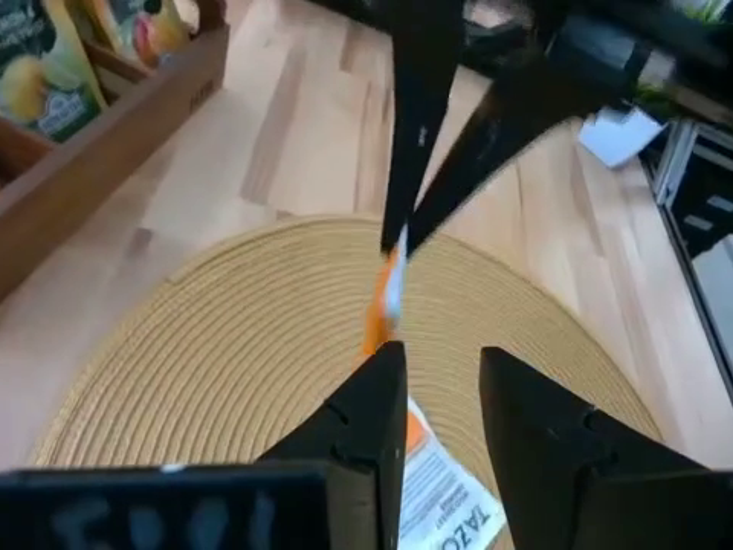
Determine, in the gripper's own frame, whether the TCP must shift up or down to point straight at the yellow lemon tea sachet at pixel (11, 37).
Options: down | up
up
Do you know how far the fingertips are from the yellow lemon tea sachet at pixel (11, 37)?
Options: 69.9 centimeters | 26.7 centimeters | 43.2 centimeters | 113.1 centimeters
26.7 centimeters
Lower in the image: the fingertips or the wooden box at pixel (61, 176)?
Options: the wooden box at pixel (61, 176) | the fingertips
the fingertips
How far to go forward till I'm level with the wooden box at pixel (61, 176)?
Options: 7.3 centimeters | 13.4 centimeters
13.4 centimeters
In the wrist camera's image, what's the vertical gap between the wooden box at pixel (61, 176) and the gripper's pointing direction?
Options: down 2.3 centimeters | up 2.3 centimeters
up 2.3 centimeters
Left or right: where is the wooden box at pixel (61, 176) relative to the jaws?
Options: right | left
left
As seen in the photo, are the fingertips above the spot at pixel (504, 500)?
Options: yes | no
yes
